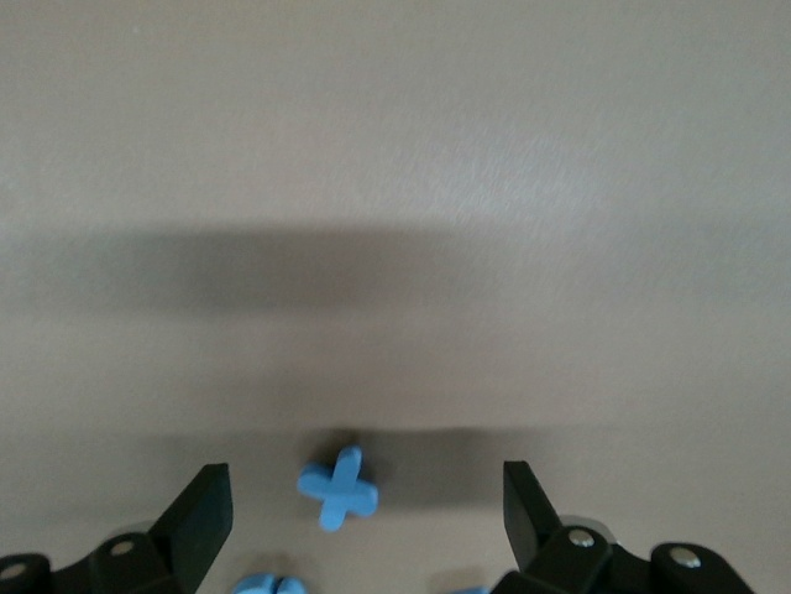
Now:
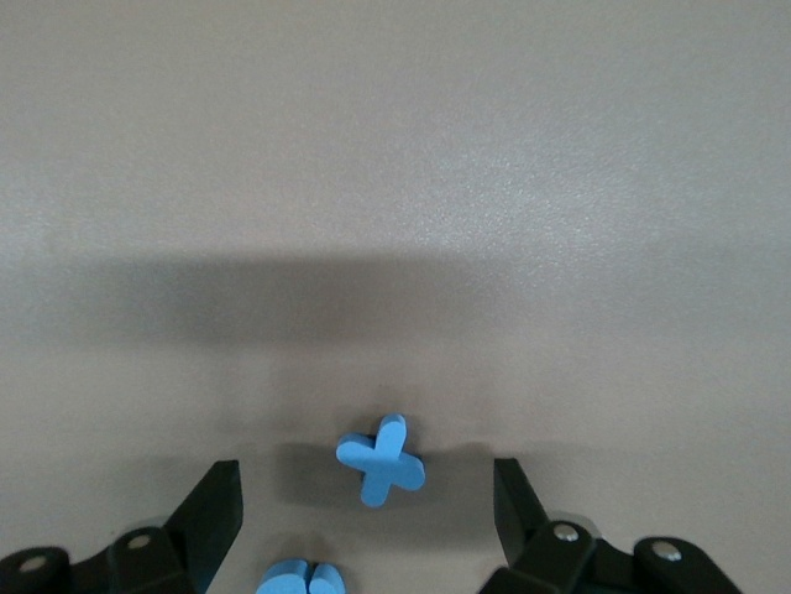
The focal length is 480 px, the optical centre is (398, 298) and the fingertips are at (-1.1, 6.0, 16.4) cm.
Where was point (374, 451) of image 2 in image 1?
[330, 483]
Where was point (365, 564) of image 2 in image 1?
[326, 578]
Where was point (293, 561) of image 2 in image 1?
[260, 575]
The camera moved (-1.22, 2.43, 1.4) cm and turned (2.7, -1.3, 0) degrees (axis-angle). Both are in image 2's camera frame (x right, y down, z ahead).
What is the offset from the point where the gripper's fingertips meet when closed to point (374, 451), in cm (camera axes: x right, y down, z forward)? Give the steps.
Match in image 1: (330, 483)
Lens distortion: small
Corrected for the turn = (330, 483) rotated by (-2.7, 1.3, 0) degrees = (340, 509)
Disparity in y = 509 − 451 = 58 px
Pixels from centre = 509 − 298 = 211 px
Depth = (focal length × move down − pixels from centre × move ahead) ÷ disparity = (480 × 2.43 − 211 × 1.4) ÷ 58 = (1166.4 − 295.4) ÷ 58 = 871 ÷ 58 = 15.0 cm
Right of the camera = (x − centre x) × depth ÷ focal length = (374 − 398) × 15.0 ÷ 480 = -0.8 cm
Down from the camera = (y − centre y) × depth ÷ focal length = (451 − 298) × 15.0 ÷ 480 = 4.8 cm
From the fingertips = (right, down, depth) − fingertips = (-0.8, 4.8, 15.0) − (-1.1, 6.0, 16.4) = (0.3, -1.2, -1.4) cm
Is that point where the fingertips would close? maybe
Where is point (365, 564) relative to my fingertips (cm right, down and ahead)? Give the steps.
Match in image 1: (326, 578)
Lens distortion: small
Corrected for the turn = (326, 578) rotated by (-2.7, 1.3, 0) degrees = (335, 608)
Disparity in y = 608 − 564 = 44 px
Pixels from centre = 608 − 298 = 310 px
Depth = (focal length × move down − pixels from centre × move ahead) ÷ disparity = (480 × 2.43 − 310 × 1.4) ÷ 44 = (1166.4 − 434) ÷ 44 = 732.4 ÷ 44 = 16.6 cm
Right of the camera = (x − centre x) × depth ÷ focal length = (365 − 398) × 16.6 ÷ 480 = -1.1 cm
Down from the camera = (y − centre y) × depth ÷ focal length = (564 − 298) × 16.6 ÷ 480 = 9.2 cm
From the fingertips = (right, down, depth) − fingertips = (-1.1, 9.2, 16.6) − (-1.1, 6.0, 16.4) = (0.0, 3.2, 0.2) cm
Is that point where the fingertips would close? no
